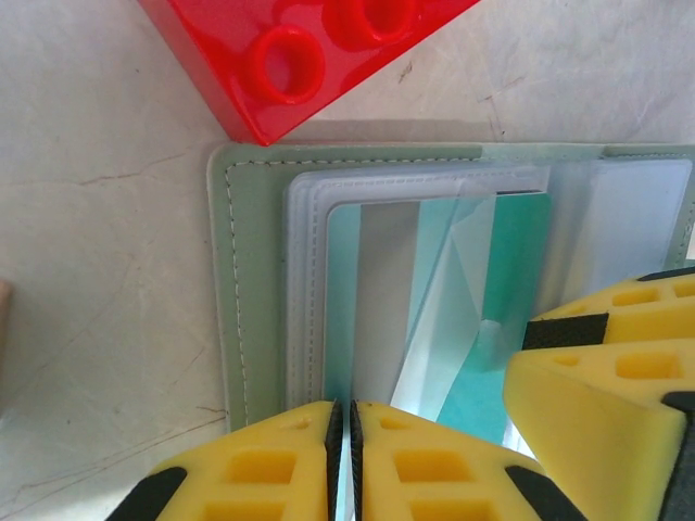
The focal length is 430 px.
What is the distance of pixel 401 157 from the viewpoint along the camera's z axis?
0.093m

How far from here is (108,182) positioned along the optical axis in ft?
0.227

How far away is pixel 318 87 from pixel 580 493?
0.087 meters

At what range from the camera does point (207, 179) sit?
0.076m

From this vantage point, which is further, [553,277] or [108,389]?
[553,277]

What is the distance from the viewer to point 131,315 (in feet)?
0.252

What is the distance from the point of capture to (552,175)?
11.3 centimetres

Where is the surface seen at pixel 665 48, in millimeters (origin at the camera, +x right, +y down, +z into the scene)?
(93, -62, 122)

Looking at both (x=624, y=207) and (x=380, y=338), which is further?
(x=624, y=207)

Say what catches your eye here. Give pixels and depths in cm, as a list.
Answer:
- red block (314,54): 5.8 cm
- card holder (234,282): 8.4 cm

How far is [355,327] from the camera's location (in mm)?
91

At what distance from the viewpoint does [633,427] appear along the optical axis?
0.068 m

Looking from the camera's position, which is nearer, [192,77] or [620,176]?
[192,77]

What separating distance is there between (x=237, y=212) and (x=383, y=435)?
0.048 m

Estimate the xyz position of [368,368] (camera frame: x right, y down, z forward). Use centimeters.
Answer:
(0.6, 2.4, 9.6)

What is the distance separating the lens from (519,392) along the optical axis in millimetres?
96

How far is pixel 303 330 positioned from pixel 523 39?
0.083 metres

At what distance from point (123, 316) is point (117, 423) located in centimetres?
2.2
